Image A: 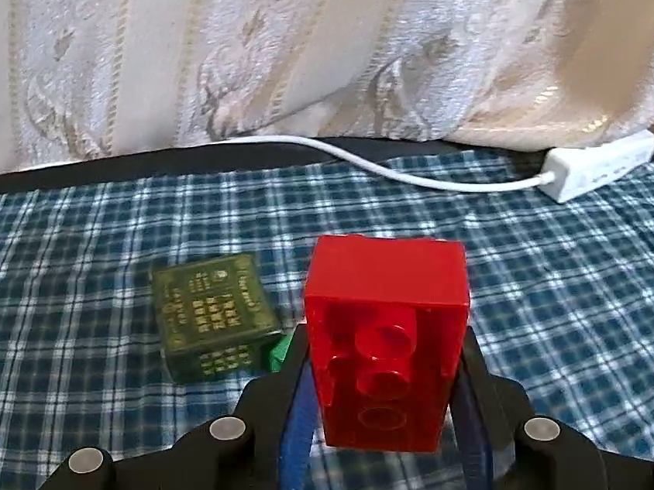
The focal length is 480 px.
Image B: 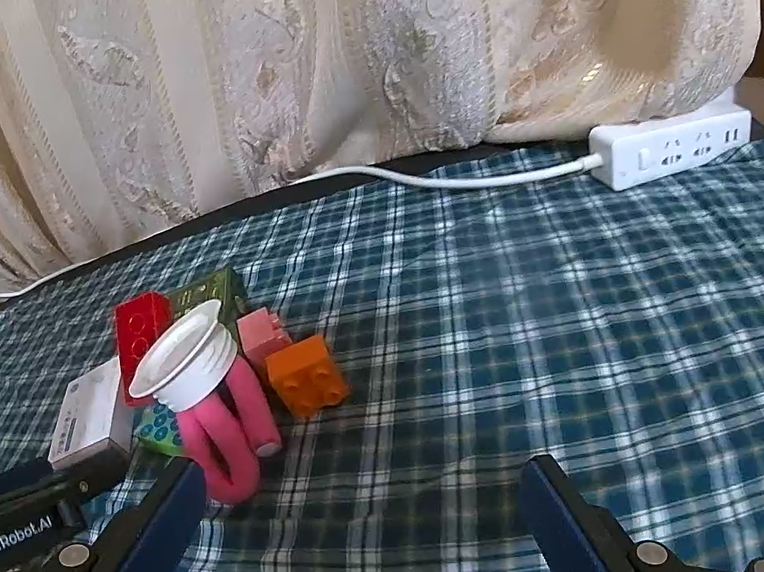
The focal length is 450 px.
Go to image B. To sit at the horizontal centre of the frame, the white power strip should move left.
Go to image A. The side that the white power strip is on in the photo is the right.
